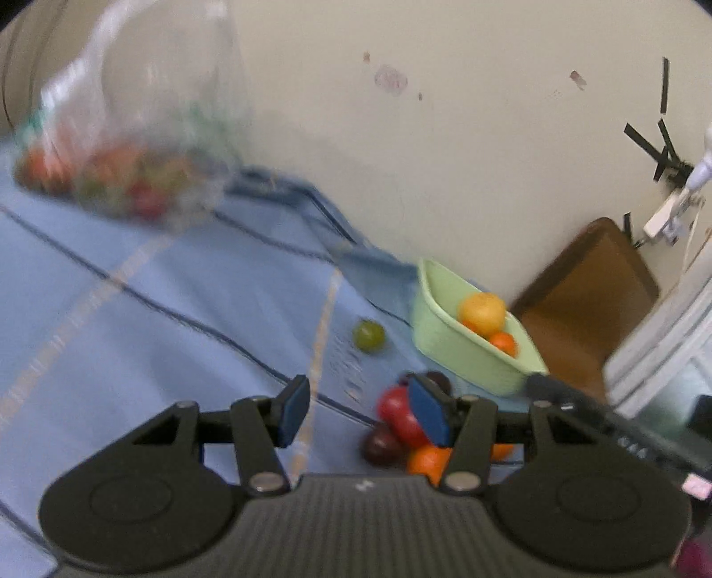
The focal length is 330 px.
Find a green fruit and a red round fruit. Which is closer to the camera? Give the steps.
Green fruit: pixel (369, 334), depth ~ 27.3 cm
Red round fruit: pixel (394, 402), depth ~ 22.0 cm
Depths: 22.0 < 27.3
Answer: red round fruit
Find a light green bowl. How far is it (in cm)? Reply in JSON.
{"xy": [441, 336], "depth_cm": 30.9}
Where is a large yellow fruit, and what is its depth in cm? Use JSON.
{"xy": [480, 311], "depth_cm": 39.8}
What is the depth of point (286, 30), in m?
0.27
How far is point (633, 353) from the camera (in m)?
0.60
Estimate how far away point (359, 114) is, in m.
0.34
